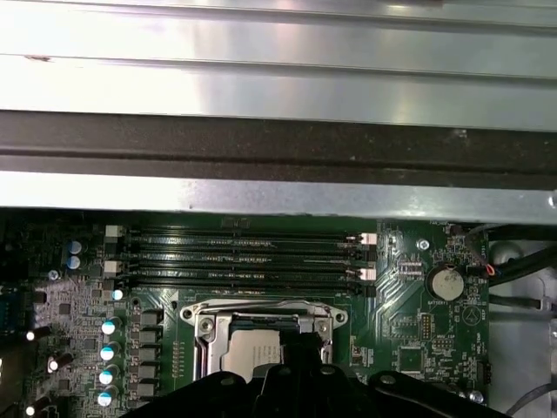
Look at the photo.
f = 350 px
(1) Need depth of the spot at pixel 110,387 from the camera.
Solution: 20.4 cm
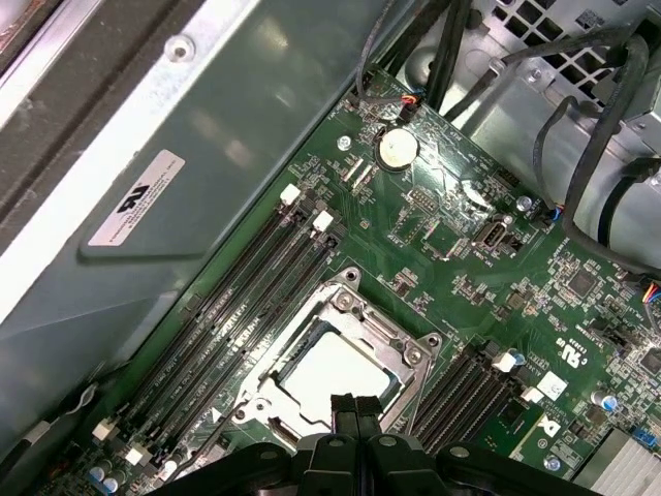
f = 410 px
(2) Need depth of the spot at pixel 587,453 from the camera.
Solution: 22.0 cm
